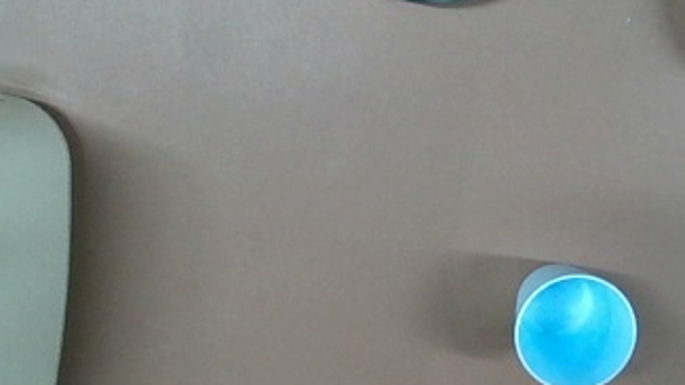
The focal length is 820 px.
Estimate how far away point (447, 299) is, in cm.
60.0
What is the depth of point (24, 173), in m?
0.503
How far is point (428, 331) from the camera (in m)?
0.604
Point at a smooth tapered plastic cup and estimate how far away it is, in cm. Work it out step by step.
Pixel: (574, 318)
Edge pixels: (515, 329), (635, 329)
Apparent size = 635 − 515 = 120 px
Real size ≈ 8.2 cm
Depth = focal length × real size ÷ apparent size = 820 × 8.2 ÷ 120 = 56.0 cm
